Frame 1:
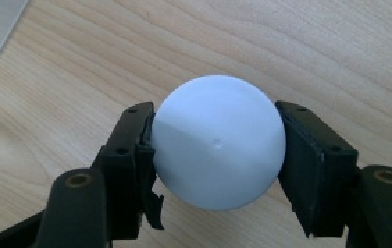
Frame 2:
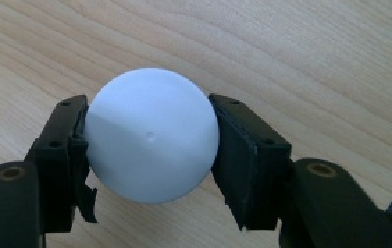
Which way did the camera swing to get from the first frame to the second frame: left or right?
right

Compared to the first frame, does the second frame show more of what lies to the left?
no

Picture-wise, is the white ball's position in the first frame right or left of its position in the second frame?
right

